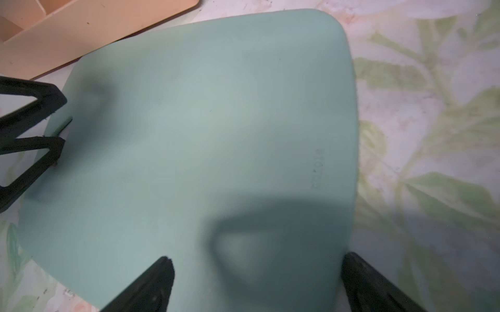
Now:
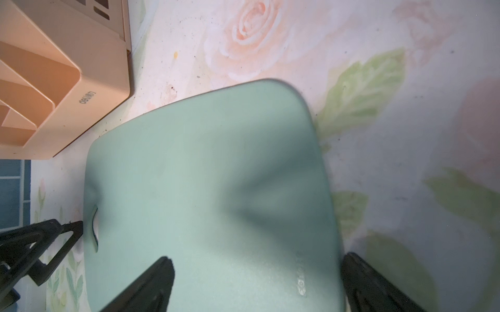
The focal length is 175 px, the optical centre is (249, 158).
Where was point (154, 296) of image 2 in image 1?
on the gripper
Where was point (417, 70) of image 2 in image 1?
out of view
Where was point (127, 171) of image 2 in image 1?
[176, 85]
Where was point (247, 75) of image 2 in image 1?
out of view
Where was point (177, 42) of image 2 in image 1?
out of view
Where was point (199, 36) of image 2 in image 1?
out of view
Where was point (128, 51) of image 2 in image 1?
out of view
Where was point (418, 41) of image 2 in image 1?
out of view
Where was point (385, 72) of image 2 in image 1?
out of view
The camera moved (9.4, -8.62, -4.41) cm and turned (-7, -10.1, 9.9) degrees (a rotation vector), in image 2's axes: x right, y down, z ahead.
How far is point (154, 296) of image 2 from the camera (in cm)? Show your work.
Match in image 1: it moves with the camera, so can't triangulate
Depth ≈ 8.1 cm
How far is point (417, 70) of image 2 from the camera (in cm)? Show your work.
Match in image 1: out of view, so can't triangulate
Depth ≈ 8.7 cm
